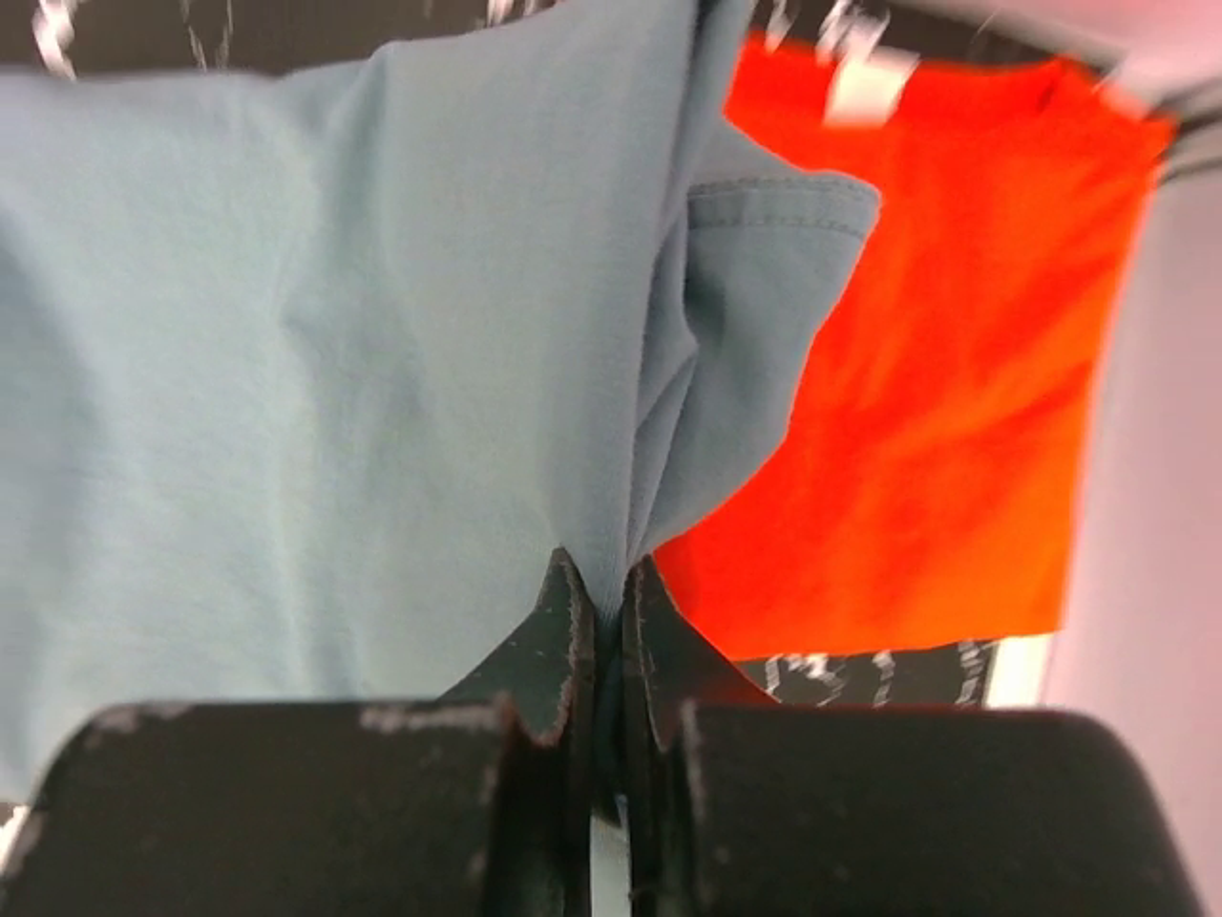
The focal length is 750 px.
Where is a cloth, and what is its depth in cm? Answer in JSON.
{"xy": [905, 524], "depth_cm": 30.0}
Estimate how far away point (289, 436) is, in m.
0.232
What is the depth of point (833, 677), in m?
0.325
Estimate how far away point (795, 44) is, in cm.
27.6
